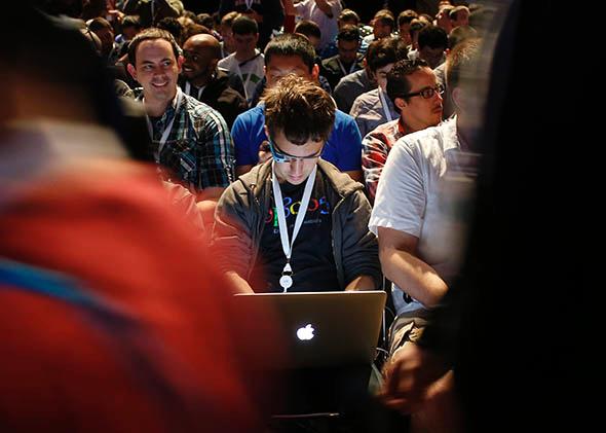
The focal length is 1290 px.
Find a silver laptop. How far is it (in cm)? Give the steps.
Location: (323, 325)
Endpoints: (239, 312), (378, 332)
Apparent size = √((378 - 239)² + (332 - 312)²) = 140 px
Physical size ≈ 32.8 cm
Depth = focal length × physical size / apparent size = 1290 × 32.8 / 140 = 302.2 cm
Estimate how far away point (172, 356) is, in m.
1.70
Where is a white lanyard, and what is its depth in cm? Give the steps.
Location: (282, 222)
Endpoints: (285, 292), (315, 166)
Apparent size = √((315 - 285)² + (292 - 166)²) = 130 px
Physical size ≈ 34.4 cm
Depth = focal length × physical size / apparent size = 1290 × 34.4 / 130 = 341.4 cm
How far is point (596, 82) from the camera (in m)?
1.79
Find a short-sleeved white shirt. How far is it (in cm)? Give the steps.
Location: (422, 200)
Endpoints: (422, 307), (424, 130)
Apparent size = √((424 - 422)² + (307 - 130)²) = 177 px
Physical size ≈ 44.1 cm
Depth = focal length × physical size / apparent size = 1290 × 44.1 / 177 = 321.4 cm
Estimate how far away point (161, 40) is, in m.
4.45
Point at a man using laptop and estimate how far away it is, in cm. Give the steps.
Location: (301, 211)
Endpoints: (291, 75), (299, 289)
Apparent size = √((299 - 291)² + (289 - 75)²) = 214 px
Physical size ≈ 57.4 cm
Depth = focal length × physical size / apparent size = 1290 × 57.4 / 214 = 346.0 cm
